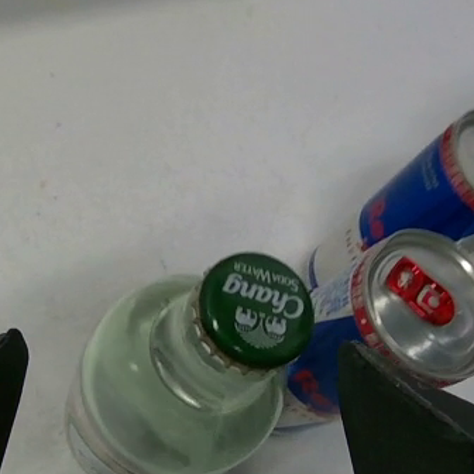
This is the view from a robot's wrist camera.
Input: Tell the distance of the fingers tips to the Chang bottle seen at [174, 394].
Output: 14mm
